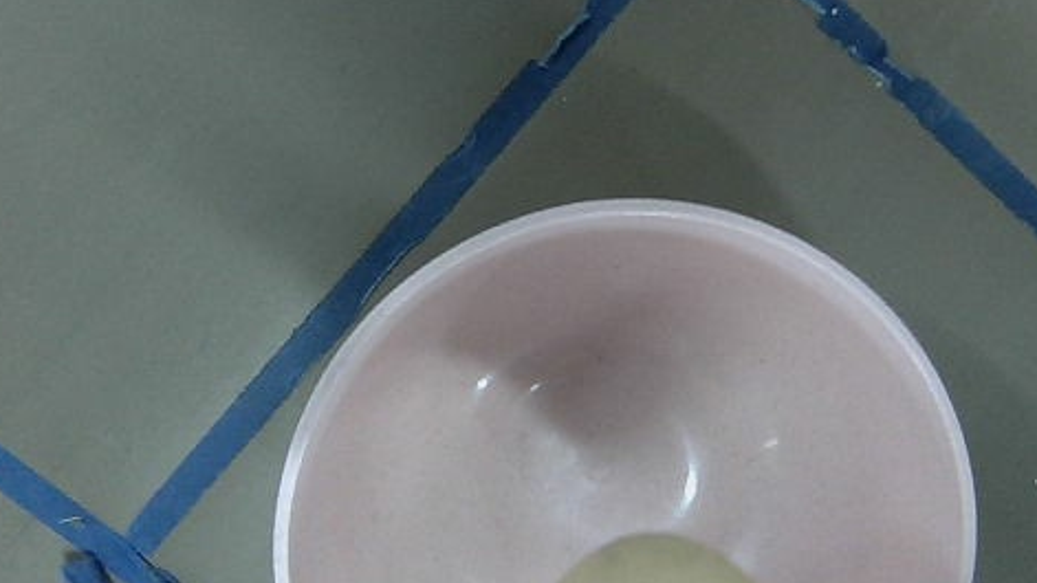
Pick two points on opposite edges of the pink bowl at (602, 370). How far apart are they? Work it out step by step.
Physical span ≈ 14.7 cm
Edge pixels: (281, 478), (963, 444)
Apparent span = √((963 - 281)² + (478 - 444)²) = 683 px
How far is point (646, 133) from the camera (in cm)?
27.5
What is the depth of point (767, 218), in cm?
28.1
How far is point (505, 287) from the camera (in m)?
0.235
